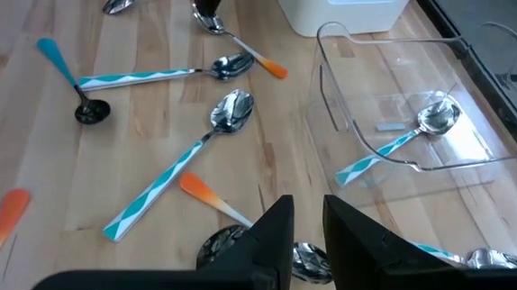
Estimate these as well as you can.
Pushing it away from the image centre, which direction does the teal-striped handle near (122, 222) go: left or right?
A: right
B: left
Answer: B
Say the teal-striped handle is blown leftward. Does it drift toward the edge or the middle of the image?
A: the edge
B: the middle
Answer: A
